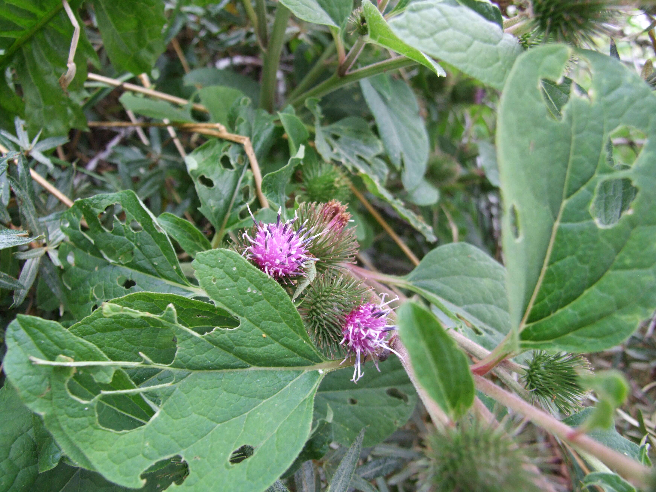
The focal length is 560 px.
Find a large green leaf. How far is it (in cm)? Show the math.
Location: (115, 253)
Edges: (61, 244), (197, 290)
Size in the image = sqrt((197 - 61)^2 + (290 - 244)^2) = 144 px
Actual size: about 4.0 cm
Depth = focal length * actual size / size in the image = 560 * 4.0 / 144 = 15.6 cm
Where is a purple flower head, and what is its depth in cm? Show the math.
Location: (366, 334)
Edges: (353, 382), (383, 296)
Size in the image = sqrt((383 - 353)^2 + (382 - 296)^2) = 91 px
Actual size: about 2.3 cm
Depth = focal length * actual size / size in the image = 560 * 2.3 / 91 = 14.2 cm
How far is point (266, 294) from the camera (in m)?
0.132
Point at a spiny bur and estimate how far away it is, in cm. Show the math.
Location: (330, 308)
Edges: (319, 348), (342, 273)
Size in the image = sqrt((342 - 319)^2 + (348 - 273)^2) = 78 px
Actual size: about 2.0 cm
Depth = focal length * actual size / size in the image = 560 * 2.0 / 78 = 14.4 cm
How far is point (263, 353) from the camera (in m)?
0.133
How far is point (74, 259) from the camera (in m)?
0.161
